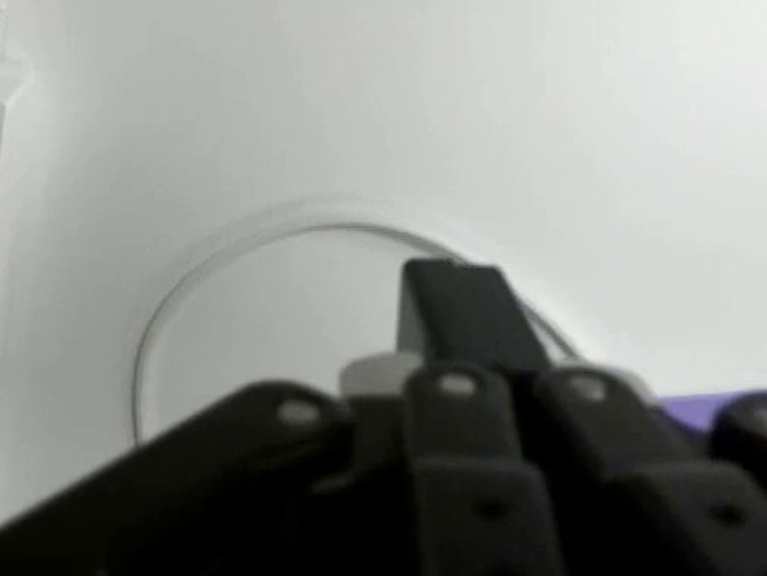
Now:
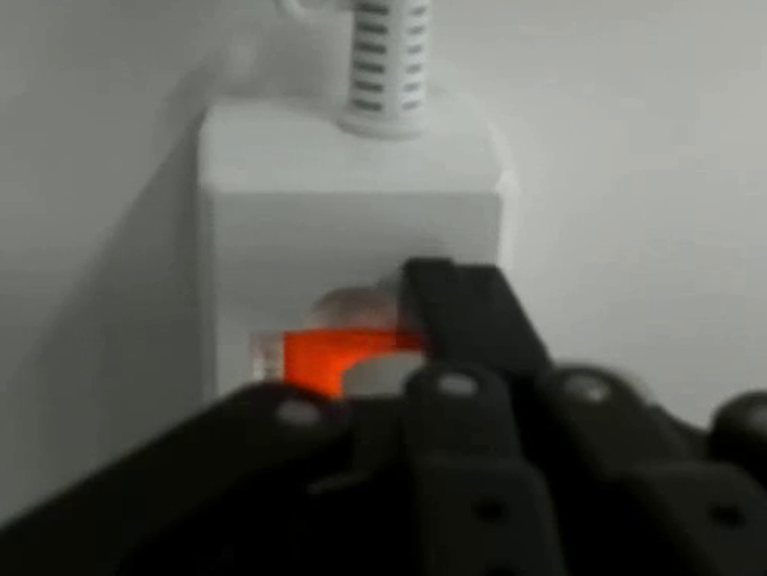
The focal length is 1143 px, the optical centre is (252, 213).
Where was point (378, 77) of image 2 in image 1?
out of view
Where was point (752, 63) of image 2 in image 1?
[160, 80]
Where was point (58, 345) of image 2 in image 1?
out of view
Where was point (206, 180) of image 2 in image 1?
out of view
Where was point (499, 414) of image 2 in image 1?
on the gripper
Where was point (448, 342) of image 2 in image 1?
on the gripper
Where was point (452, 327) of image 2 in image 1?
on the gripper
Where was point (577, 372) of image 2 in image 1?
on the gripper
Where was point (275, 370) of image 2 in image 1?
out of view
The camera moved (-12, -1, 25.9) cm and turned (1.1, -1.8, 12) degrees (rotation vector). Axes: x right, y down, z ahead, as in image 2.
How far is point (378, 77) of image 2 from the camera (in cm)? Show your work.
Same point in image 1: out of view, so can't triangulate
Depth by eye ≈ 17.8 cm
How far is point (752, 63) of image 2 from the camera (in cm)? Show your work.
Same point in image 1: (160, 80)
Lens distortion: small
With the camera's turn undone = (160, 80) rotated by (-1.1, 1.8, -12) degrees = (173, 121)
Shift in x = 173 − 752 = -579 px
Pixels from centre = 173 − 252 = -79 px
Depth = (focal length × move right − pixels from centre × move ahead) ÷ shift = (1143 × (-12) − (-79) × 25.9) ÷ (-579) = (-13716 − (-2046.1)) ÷ (-579) = -11669.9 ÷ (-579) = 20.2 cm
